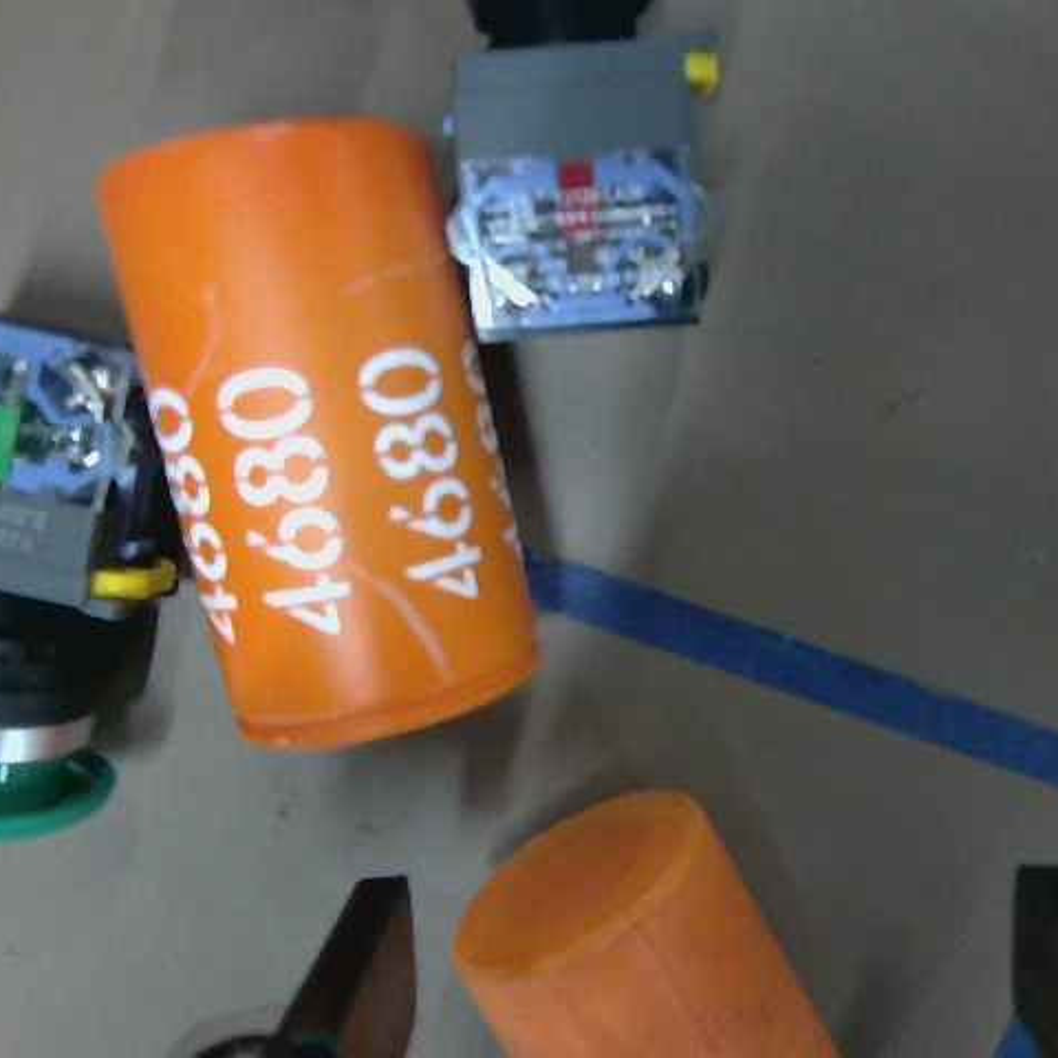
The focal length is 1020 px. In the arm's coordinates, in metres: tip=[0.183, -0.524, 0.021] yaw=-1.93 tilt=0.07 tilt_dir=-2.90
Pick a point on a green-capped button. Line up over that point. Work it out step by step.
Green-capped button: at (3, 728)
Going straight down, the gripper lands at: (704, 898)
Offset right in the image ≈ -0.099 m
Offset up in the image ≈ 0.034 m
Image right, in the arm's axes = (cos(yaw), sin(yaw)) = (cos(-1.93), sin(-1.93)) = (-0.352, -0.936)
Image up, in the arm's axes = (-sin(yaw), cos(yaw)) = (0.936, -0.352)
Move = offset right × image right + offset up × image up = -0.099 × (-0.352, -0.936) + 0.034 × (0.936, -0.352) = (0.067, 0.081) m
Target = tip + move = (0.183, -0.524) + (0.067, 0.081) = (0.250, -0.443) m
Distance to move = √(0.067² + 0.081²) = 0.105 m
Lined up to begin with (within 0.02 m)? 0.105 ≥ 0.02, so no
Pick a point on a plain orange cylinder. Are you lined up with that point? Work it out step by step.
Plain orange cylinder: at (642, 926)
Going straight down, the gripper lands at: (704, 898)
Offset right in the image ≈ -0.010 m
Offset up in the image ≈ 0.005 m (as if seen from straight overhead; perspective puts the point's pixel below the landing spot)
Image right, in the arm's axes = (cos(yaw), sin(yaw)) = (cos(-1.93), sin(-1.93)) = (-0.352, -0.936)
Image up, in the arm's axes = (-sin(yaw), cos(yaw)) = (0.936, -0.352)
Move = offset right × image right + offset up × image up = -0.010 × (-0.352, -0.936) + 0.005 × (0.936, -0.352) = (0.008, 0.008) m
Target = tip + move = (0.183, -0.524) + (0.008, 0.008) = (0.191, -0.516) m
Distance to move = √(0.008² + 0.008²) = 0.011 m
Lined up (within 0.02 m)? 0.011 < 0.02, so yes
